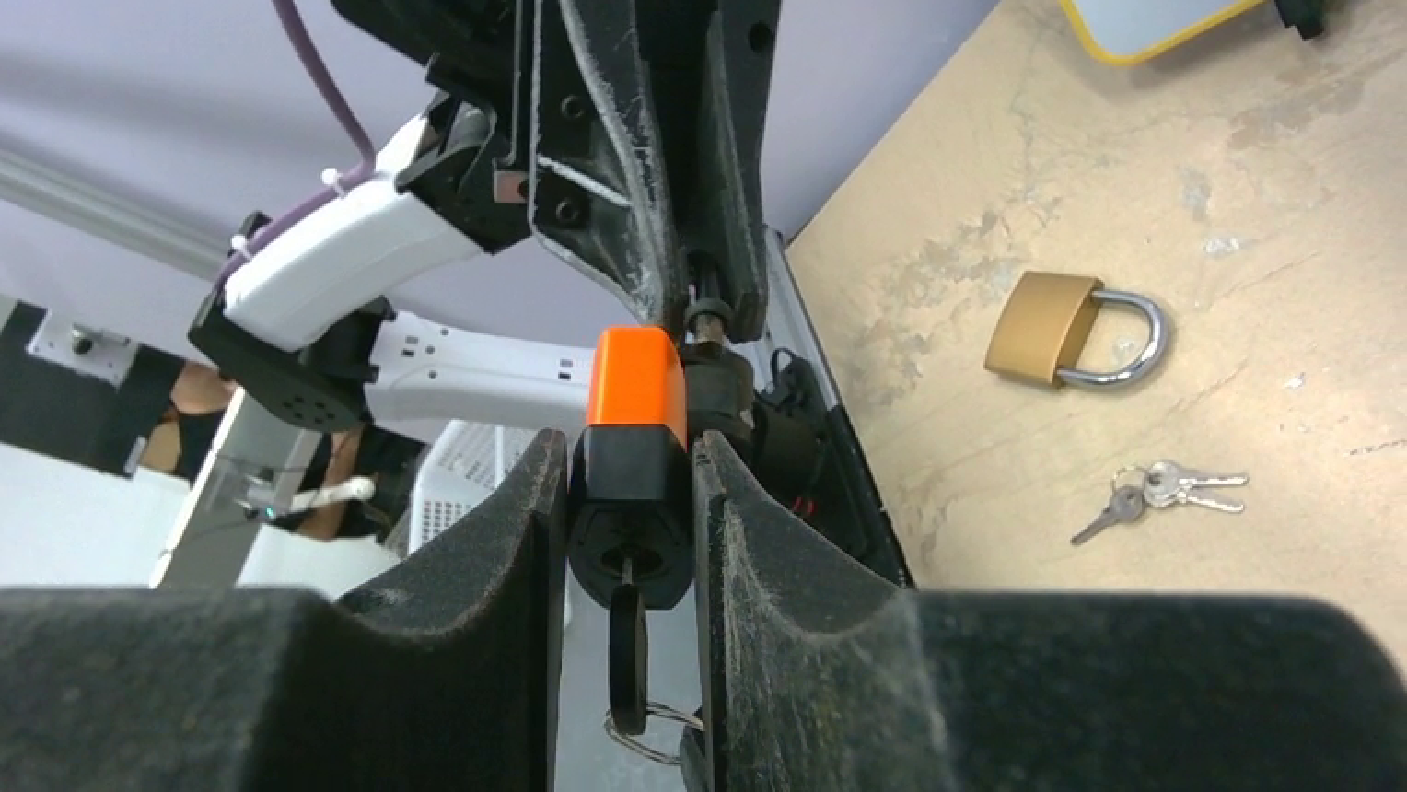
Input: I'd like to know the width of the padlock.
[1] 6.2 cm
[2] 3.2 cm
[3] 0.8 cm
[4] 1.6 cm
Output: [1]
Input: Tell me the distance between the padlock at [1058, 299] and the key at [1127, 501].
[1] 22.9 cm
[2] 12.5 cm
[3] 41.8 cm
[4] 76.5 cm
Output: [2]
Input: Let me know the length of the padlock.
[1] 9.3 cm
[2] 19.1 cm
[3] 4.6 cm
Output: [1]
